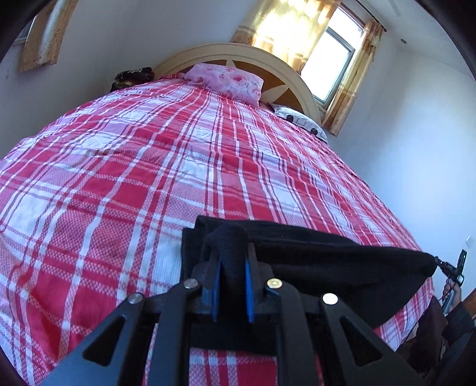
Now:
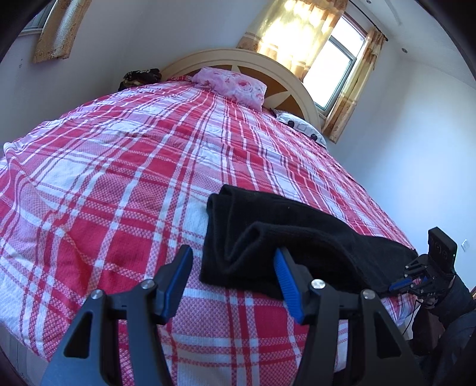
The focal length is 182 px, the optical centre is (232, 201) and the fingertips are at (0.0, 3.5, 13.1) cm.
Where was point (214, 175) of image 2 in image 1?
[197, 196]
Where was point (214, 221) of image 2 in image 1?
[184, 265]
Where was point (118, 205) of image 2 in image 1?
[78, 253]
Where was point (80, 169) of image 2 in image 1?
[42, 207]
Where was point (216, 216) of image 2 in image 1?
[186, 258]
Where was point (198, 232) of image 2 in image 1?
[171, 282]
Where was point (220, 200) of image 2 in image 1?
[192, 237]
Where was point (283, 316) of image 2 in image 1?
[272, 371]
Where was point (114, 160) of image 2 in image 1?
[76, 191]
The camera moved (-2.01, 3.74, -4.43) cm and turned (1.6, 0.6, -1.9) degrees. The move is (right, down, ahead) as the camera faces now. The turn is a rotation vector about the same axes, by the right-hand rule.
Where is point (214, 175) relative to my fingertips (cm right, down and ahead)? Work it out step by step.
Same point in image 1: (197, 196)
Lens distortion: small
Without the rotation = (197, 196) rotated by (-1.6, -0.6, 1.9) degrees = (195, 200)
Disparity in y = 200 − 175 = 25 px
Pixels from centre = 200 − 201 = -1 px
Depth = (focal length × move down − pixels from centre × move ahead) / disparity = (182 × 3.74 − (-1) × (-4.43)) / 25 = (680.68 − 4.43) / 25 = 676.25 / 25 = 27.1 cm
Right of the camera ≈ -2.6 cm
Down from the camera ≈ -4.1 cm
From the fingertips = (right, down, depth) − fingertips = (-2.6, -4.1, 27.1) − (0.0, 3.5, 13.1) = (-2.6, -7.6, 14.0) cm
Between the fingers? no
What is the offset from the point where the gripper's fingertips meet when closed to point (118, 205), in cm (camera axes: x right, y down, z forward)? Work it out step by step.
Same point in image 1: (78, 253)
Lens distortion: too large to triangulate
Depth ≈ 14.4 cm
Right of the camera ≈ -10.5 cm
Down from the camera ≈ 0.3 cm
From the fingertips = (right, down, depth) − fingertips = (-10.5, 0.3, 14.4) − (0.0, 3.5, 13.1) = (-10.5, -3.2, 1.3) cm
Between the fingers? no
